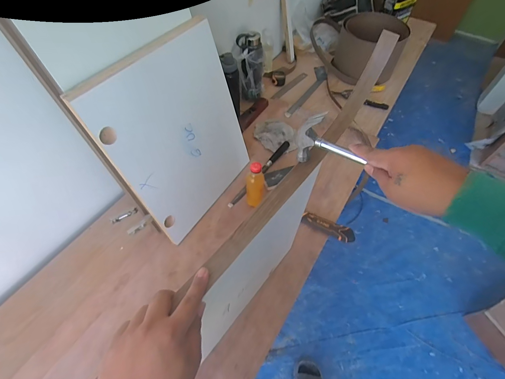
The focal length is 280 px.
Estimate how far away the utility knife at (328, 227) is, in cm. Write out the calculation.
Edge pixels: (302, 217), (355, 238)
Real span across the view ~ 17.2 cm
Span in the image = sqrt((355 - 302)**2 + (238 - 217)**2) = 57 px
Distance = focal length * real span / span in the image = 280 * 17.2 / 57 = 84.5 cm
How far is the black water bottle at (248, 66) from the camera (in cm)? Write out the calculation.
Edge pixels: (245, 32), (253, 101)
Real span across the view ~ 27.2 cm
Span in the image = sqrt((253 - 245)**2 + (101 - 32)**2) = 69 px
Distance = focal length * real span / span in the image = 280 * 27.2 / 69 = 110.4 cm
